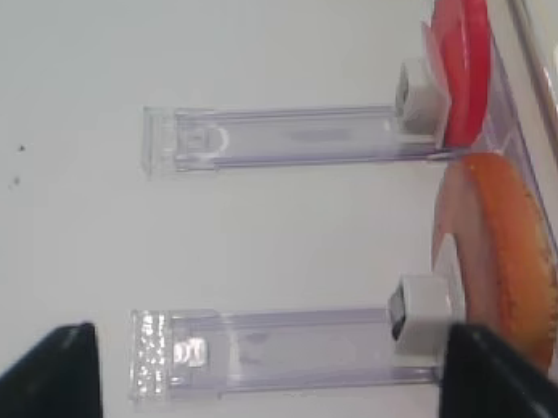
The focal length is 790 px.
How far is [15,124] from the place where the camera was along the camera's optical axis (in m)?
0.401

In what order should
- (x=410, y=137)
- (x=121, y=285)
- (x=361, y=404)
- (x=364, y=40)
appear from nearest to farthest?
(x=361, y=404) → (x=121, y=285) → (x=410, y=137) → (x=364, y=40)

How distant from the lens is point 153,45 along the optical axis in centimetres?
43.1

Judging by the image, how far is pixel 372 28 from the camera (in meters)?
0.438

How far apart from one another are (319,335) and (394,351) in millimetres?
32

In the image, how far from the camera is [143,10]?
0.447 metres

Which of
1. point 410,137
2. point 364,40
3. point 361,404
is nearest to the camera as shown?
point 361,404

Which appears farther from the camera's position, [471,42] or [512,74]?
[512,74]

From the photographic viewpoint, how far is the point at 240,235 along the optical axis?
0.364 m

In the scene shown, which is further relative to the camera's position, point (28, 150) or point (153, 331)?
point (28, 150)

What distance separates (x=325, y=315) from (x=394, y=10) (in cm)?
19.6

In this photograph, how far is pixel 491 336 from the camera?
112 millimetres

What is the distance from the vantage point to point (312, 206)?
1.224ft

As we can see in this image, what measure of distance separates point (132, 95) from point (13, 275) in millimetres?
114

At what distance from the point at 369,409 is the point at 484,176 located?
0.109 metres

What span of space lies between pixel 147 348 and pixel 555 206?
198 mm

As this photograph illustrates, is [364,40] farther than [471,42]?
Yes

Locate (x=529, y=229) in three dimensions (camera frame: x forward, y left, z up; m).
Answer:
(0.250, -0.079, -0.006)

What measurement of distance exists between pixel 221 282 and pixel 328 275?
0.048m

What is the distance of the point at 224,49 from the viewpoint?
430mm

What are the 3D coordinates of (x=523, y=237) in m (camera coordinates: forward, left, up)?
(0.249, -0.076, -0.009)

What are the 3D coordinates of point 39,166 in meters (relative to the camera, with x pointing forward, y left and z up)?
(0.386, 0.118, 0.021)

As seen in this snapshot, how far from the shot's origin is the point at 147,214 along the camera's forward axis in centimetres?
37.1
